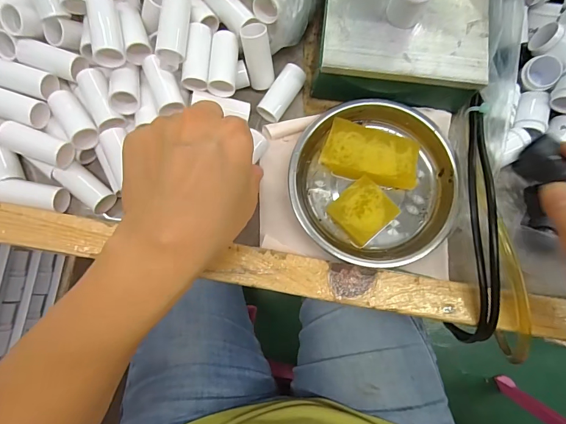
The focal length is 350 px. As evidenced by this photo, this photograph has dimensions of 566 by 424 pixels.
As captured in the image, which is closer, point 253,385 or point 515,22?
point 515,22

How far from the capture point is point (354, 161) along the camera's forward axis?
27.8 centimetres

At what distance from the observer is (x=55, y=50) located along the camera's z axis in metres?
0.267

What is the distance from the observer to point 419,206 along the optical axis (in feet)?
0.943

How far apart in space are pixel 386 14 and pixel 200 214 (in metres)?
0.207

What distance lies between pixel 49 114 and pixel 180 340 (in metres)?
0.261

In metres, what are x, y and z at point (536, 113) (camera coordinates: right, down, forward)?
(0.205, -0.080, 0.284)

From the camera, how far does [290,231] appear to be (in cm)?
28.1

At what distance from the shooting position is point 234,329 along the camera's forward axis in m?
0.441

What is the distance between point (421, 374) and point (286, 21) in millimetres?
358

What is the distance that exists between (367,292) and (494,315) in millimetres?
86

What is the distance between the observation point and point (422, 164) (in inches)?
11.52

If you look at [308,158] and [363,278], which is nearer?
[363,278]

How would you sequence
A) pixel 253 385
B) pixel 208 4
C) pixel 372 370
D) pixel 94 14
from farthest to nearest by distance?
pixel 253 385 → pixel 372 370 → pixel 208 4 → pixel 94 14

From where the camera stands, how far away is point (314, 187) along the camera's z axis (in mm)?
287

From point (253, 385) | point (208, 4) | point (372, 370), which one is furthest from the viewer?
point (253, 385)

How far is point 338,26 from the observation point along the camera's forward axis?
262 mm

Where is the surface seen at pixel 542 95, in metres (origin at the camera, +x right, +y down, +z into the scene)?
(0.208, -0.094, 0.281)

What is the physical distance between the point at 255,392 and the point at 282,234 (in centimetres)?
21.9

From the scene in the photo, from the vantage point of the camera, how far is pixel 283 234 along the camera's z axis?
28.0cm

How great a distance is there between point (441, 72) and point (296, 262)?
17.5 centimetres

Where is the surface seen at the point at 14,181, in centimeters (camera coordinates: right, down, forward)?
(-20.7, -2.4, 27.0)

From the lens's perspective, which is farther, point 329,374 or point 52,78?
point 329,374
